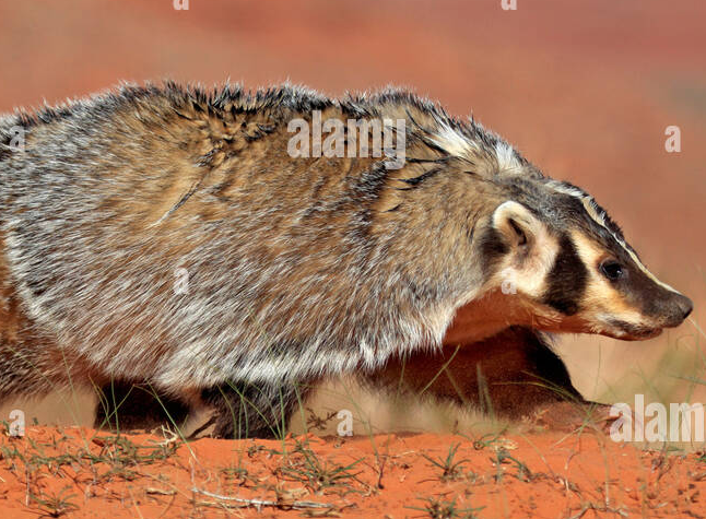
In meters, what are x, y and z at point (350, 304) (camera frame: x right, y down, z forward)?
(-0.01, 0.15, 4.79)

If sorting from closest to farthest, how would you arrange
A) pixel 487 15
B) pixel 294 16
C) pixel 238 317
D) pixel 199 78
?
pixel 238 317 < pixel 199 78 < pixel 294 16 < pixel 487 15

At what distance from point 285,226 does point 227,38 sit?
17.9 metres

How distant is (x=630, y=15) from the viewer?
98.6 feet

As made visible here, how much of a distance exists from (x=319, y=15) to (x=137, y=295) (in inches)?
776

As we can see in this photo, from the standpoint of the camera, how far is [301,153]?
16.7ft

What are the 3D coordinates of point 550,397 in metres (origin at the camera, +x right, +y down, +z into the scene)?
(0.72, 0.50, 5.12)

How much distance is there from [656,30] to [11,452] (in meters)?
26.5

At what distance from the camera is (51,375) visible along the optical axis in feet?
17.1

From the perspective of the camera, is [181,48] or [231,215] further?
[181,48]

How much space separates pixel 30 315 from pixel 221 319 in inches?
30.4

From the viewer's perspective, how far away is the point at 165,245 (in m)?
4.97

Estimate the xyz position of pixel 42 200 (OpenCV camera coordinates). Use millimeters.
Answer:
(-1157, -220, 5154)

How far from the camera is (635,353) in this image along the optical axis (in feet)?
26.1

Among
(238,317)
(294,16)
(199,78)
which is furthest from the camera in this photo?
(294,16)

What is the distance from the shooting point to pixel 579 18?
29.7 m

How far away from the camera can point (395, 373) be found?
17.0 feet

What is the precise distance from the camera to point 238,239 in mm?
4903

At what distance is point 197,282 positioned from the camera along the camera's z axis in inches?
193

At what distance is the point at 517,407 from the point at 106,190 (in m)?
1.71

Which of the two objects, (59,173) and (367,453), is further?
(59,173)

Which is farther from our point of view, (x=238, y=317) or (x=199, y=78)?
(x=199, y=78)

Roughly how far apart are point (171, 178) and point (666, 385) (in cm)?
204
